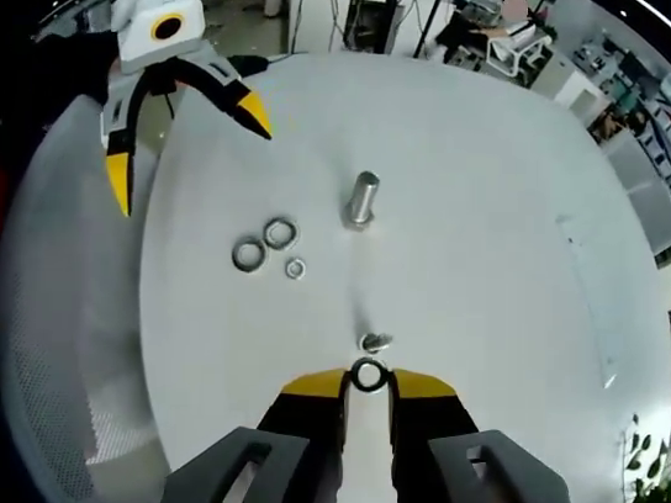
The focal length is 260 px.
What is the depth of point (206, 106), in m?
0.308
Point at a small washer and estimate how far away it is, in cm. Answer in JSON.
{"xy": [280, 245], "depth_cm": 24.3}
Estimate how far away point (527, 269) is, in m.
0.286
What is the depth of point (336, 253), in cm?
25.1
